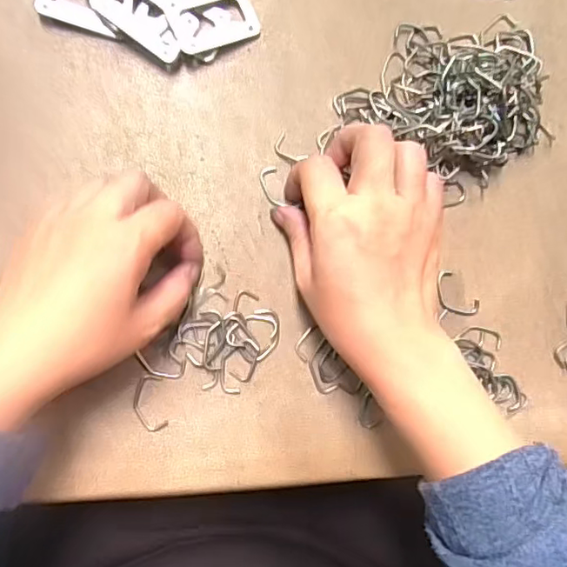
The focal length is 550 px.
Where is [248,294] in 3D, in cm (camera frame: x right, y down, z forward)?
(-2.1, 0.7, 32.9)

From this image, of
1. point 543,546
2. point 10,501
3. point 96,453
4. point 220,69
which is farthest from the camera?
point 220,69

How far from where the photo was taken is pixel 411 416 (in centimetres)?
26.2

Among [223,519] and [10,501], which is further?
[223,519]

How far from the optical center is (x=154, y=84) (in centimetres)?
33.5

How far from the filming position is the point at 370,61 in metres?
0.350

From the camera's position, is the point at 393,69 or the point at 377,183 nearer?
the point at 377,183

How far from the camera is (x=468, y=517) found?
0.247 m

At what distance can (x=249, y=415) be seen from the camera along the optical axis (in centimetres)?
32.2

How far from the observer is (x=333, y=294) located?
272 mm

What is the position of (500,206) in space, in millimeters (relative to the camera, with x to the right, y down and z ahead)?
(141, -49, 352)

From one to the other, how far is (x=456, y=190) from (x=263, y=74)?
0.460ft

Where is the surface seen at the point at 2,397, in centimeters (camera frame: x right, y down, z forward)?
(-11.8, 4.8, 23.4)

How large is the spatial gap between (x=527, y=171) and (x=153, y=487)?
304 mm

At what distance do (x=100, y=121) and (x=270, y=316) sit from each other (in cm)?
15.2

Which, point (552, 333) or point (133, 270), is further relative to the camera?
point (552, 333)

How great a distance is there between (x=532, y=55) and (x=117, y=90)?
0.861 feet

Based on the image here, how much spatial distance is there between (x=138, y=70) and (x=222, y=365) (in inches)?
7.15

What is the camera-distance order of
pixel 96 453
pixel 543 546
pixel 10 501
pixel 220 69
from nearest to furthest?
pixel 543 546 → pixel 10 501 → pixel 96 453 → pixel 220 69

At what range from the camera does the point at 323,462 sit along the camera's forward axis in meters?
0.323

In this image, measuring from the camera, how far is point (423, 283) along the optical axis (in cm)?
28.2

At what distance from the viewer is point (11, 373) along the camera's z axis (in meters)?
0.238

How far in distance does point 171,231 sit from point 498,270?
0.206m
